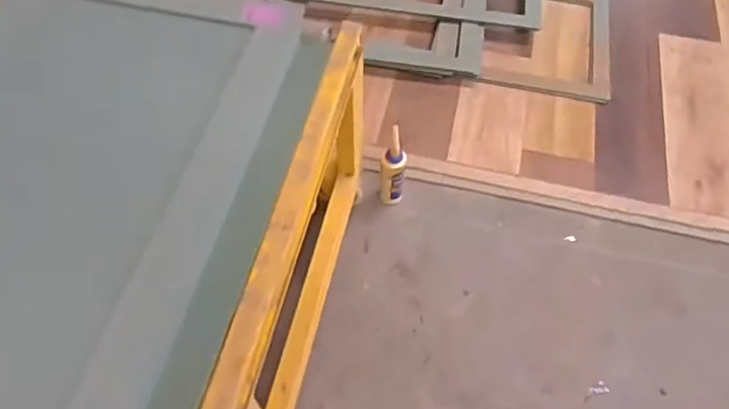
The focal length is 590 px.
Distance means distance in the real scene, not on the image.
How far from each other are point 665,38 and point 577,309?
39.10 inches

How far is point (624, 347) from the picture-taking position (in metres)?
1.386

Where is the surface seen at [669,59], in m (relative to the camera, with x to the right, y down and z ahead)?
(0.957, -0.456, 1.782)

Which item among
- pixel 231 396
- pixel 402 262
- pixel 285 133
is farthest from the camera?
pixel 402 262

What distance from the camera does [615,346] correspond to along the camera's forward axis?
4.541 ft

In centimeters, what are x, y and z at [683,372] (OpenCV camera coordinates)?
(74.6, 39.0, 137.1)

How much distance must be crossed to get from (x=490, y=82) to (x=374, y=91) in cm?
35.1

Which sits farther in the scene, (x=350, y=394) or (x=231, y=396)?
(x=350, y=394)

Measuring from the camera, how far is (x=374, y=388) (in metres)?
1.317

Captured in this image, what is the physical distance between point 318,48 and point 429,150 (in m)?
0.664

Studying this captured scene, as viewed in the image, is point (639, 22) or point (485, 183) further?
point (639, 22)

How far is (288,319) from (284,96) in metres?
0.446

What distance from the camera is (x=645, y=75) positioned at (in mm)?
1754

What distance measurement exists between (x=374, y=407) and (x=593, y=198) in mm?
776

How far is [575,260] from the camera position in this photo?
1.488 m

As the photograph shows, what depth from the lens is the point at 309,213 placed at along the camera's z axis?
949 millimetres

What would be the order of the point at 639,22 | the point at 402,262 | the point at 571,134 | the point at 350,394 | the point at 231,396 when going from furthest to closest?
the point at 639,22
the point at 571,134
the point at 402,262
the point at 350,394
the point at 231,396

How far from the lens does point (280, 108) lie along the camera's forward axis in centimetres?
99.5

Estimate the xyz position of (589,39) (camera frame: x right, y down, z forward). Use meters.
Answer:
(0.719, -0.526, 1.825)

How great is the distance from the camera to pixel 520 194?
1.551 m

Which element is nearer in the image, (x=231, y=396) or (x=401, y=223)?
(x=231, y=396)

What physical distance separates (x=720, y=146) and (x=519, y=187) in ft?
2.028

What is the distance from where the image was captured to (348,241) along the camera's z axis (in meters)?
1.464
